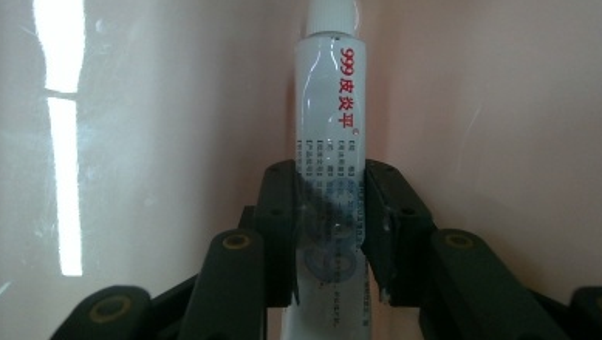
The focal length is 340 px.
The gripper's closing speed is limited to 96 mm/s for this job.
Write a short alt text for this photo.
A white tube with red lettering sits between the black jaws of a gripper over a pale, shiny surface.
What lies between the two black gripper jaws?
A white tube
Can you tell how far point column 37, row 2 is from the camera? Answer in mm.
101
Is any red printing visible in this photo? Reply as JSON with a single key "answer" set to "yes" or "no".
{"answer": "yes"}
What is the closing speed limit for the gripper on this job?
The gripper's closing speed is limited to 96 mm/s.
